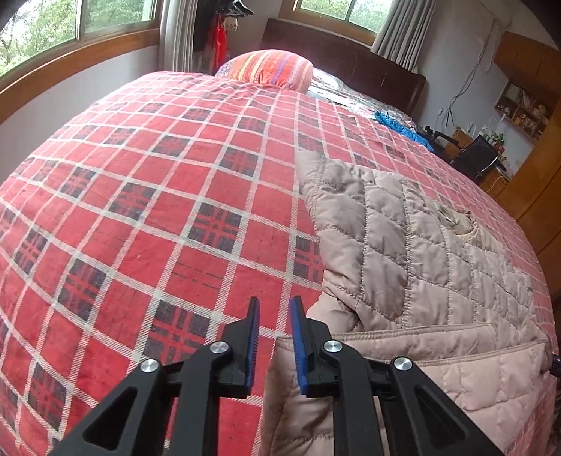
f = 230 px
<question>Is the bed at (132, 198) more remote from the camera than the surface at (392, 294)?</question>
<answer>Yes.</answer>
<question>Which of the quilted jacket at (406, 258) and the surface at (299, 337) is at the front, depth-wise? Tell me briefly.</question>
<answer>The surface at (299, 337), I think.</answer>
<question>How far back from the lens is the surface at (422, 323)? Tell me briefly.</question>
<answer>15.1cm, roughly.</answer>
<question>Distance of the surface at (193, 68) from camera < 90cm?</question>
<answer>No.</answer>
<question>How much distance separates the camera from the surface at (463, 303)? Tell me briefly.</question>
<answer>Somewhere near 16.8cm.</answer>
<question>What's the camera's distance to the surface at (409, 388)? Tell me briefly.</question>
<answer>5.0cm.</answer>
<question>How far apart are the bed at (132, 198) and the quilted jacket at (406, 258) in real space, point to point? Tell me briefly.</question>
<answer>26.8cm</answer>
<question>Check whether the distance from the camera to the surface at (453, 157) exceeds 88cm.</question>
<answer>Yes.</answer>
